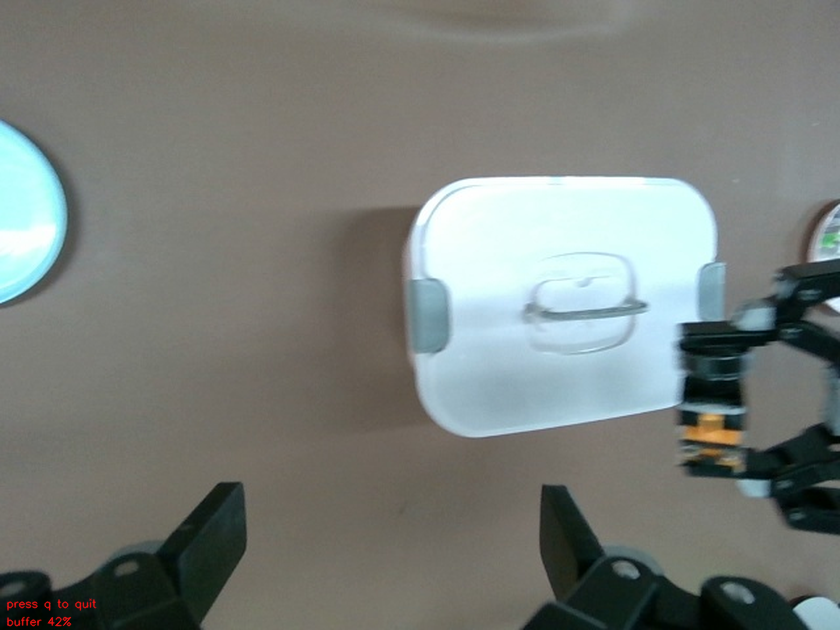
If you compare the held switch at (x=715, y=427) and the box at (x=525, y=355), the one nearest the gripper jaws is the held switch.
